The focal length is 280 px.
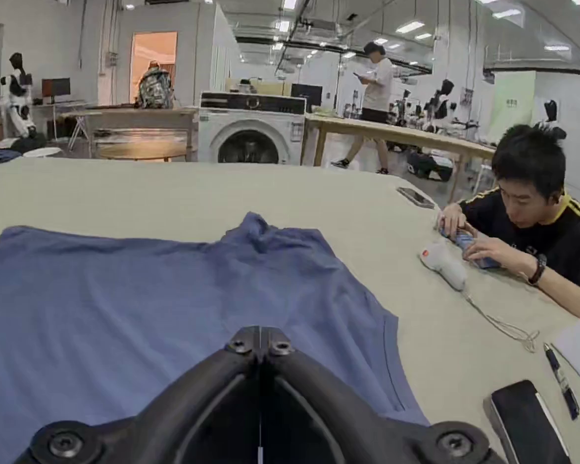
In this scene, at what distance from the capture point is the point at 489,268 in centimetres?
50.6

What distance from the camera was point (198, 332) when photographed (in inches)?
12.10

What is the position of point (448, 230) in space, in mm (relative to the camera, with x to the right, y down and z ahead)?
(389, 3, 627)

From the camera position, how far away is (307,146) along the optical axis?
1625 millimetres

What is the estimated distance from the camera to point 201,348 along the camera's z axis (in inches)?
11.29

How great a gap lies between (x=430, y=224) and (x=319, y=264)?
45.3 cm

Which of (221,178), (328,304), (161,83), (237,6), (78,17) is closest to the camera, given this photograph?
(328,304)

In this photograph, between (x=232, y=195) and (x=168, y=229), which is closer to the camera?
(x=168, y=229)

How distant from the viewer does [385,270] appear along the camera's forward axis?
475 mm

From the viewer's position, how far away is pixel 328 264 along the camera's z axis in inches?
16.40

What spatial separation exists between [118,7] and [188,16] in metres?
1.76

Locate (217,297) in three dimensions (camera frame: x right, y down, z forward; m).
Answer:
(-0.096, 0.089, 0.364)

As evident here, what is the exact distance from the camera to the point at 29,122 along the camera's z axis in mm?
2456

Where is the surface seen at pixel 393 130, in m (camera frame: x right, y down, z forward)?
(0.628, -0.589, 1.543)

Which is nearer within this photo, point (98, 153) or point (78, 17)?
point (98, 153)

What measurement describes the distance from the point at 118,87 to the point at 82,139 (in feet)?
7.06

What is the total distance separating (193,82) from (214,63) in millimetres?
774

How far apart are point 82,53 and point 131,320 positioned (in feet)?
22.50

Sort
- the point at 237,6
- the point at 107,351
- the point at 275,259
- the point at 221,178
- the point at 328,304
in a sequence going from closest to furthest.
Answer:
the point at 107,351 < the point at 328,304 < the point at 275,259 < the point at 221,178 < the point at 237,6

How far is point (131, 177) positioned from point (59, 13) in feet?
20.87

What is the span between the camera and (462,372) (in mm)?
276

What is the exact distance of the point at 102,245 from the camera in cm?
40.0

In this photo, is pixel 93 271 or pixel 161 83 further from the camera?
pixel 161 83
